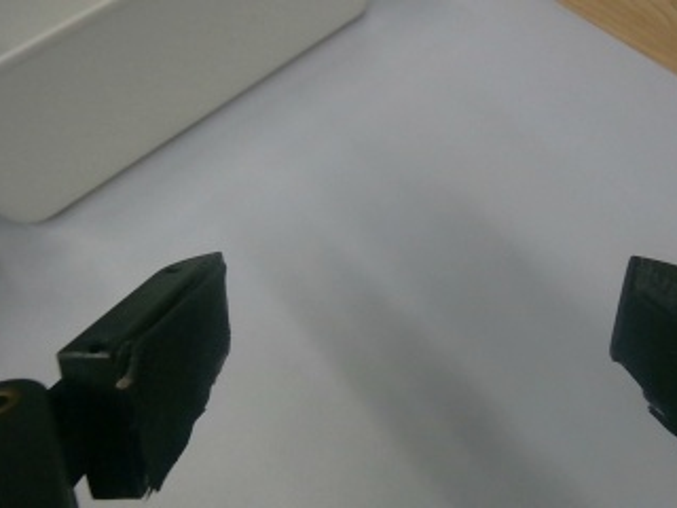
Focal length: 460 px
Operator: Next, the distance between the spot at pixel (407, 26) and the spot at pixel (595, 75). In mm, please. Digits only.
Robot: 132
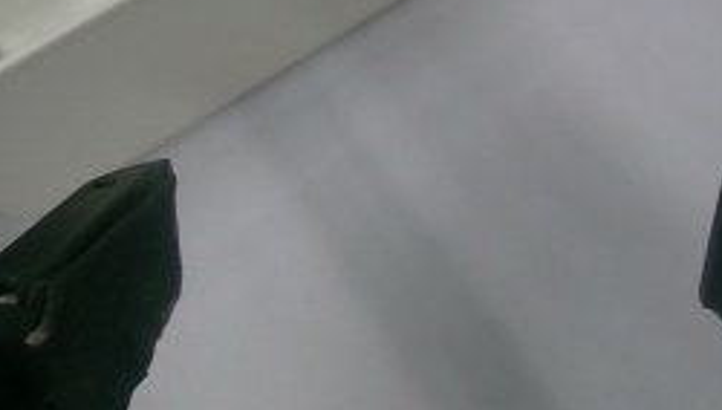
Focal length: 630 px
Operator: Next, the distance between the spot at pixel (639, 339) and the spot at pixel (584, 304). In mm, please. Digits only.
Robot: 23
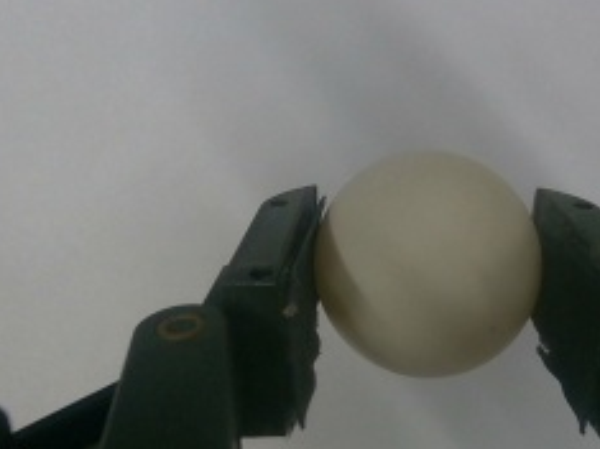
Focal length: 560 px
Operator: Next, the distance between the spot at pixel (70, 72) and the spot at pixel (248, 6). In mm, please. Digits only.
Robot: 70
